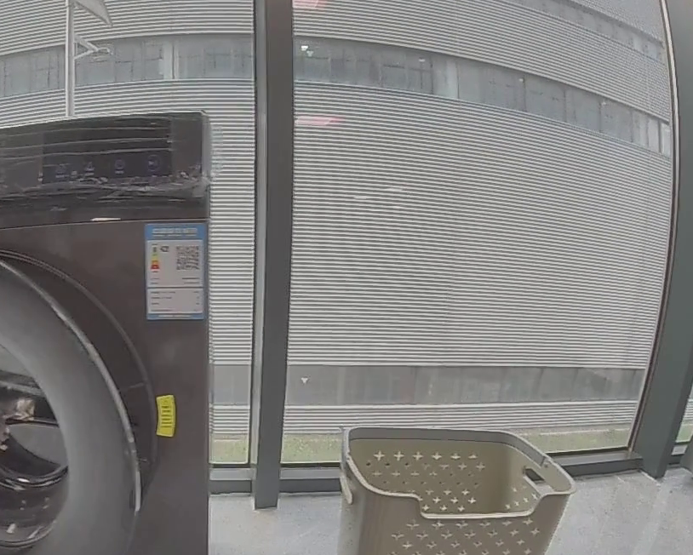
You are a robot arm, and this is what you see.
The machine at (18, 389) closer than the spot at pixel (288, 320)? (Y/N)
Y
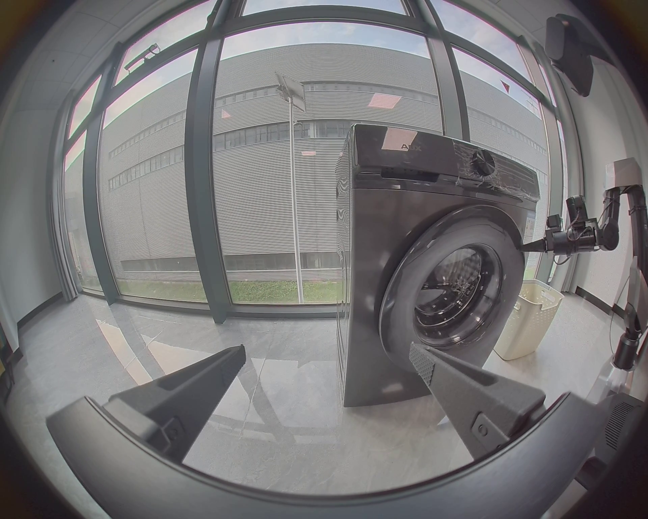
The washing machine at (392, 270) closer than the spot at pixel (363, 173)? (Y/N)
N
